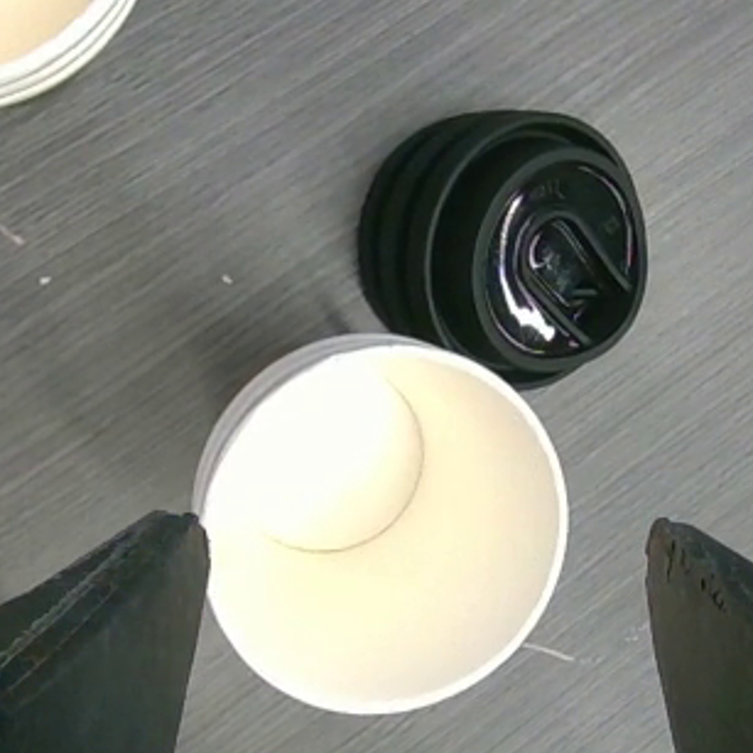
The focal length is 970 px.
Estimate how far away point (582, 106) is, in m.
0.341
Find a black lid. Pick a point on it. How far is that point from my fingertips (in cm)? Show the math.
Where the fingertips would meet: pixel (421, 535), depth ≈ 14.9 cm
Black lid: pixel (504, 253), depth ≈ 28.4 cm
Ahead = object depth − fingertip depth = 28.4 − 14.9 = 13.5 cm
Right of the fingertips ≈ 2.1 cm
Down from the fingertips ≈ -6.6 cm
Straight-line distance = √(ahead² + right² + down²) = √(13.5² + 2.1² + (-6.6)²) = 15.2 cm
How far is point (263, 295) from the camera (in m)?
0.320
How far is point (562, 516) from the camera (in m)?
0.236
